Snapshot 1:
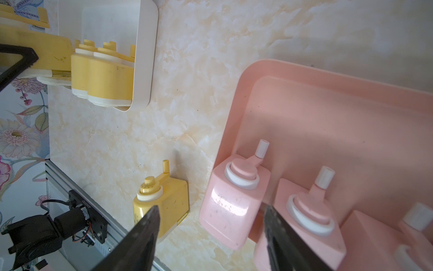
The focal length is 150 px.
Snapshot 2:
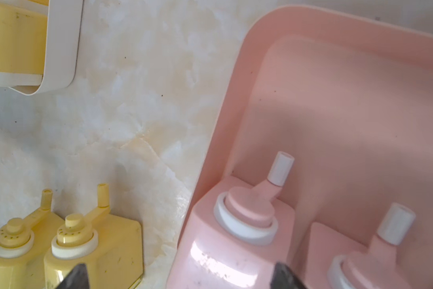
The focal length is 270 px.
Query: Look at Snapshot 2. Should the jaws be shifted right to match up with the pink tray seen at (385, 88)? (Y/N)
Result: Y
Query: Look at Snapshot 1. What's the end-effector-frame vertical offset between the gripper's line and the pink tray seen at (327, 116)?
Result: up 26 mm
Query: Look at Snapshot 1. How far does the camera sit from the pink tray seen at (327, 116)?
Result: 164 mm
